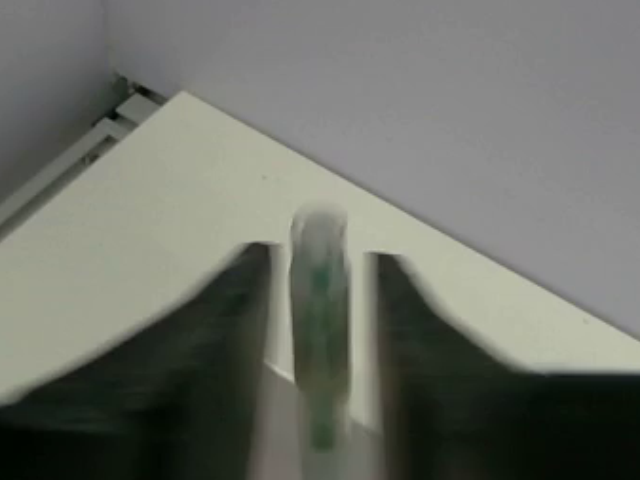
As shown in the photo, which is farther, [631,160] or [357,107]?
[357,107]

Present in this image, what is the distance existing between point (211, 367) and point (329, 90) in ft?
1.078

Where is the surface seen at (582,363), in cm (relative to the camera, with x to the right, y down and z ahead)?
(13.8, 6.5, 39.3)

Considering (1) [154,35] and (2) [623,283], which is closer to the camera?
(2) [623,283]

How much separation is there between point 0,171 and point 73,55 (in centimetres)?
8.1

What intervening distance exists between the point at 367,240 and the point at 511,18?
0.153 metres

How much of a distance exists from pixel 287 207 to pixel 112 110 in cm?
14.8

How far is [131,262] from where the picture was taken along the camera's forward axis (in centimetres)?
39.0

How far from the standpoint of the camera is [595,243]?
380mm

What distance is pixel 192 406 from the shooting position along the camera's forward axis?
0.276 ft

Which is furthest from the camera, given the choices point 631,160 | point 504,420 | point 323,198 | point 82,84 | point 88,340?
point 82,84

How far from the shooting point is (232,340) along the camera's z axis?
108 millimetres

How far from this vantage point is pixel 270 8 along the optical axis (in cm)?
39.0

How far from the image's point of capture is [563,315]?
1.345ft

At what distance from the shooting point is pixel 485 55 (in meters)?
0.340

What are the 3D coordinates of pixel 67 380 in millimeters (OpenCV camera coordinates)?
(-28, 16, 85)

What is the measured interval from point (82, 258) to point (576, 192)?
0.825 feet

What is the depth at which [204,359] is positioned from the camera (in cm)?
9.1

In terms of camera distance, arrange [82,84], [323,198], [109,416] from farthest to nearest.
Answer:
[82,84]
[323,198]
[109,416]

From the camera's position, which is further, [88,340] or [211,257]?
[211,257]

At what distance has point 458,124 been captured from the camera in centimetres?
37.6

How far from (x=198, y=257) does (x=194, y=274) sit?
1.1 cm

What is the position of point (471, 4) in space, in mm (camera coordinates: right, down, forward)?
(68, -106, 326)
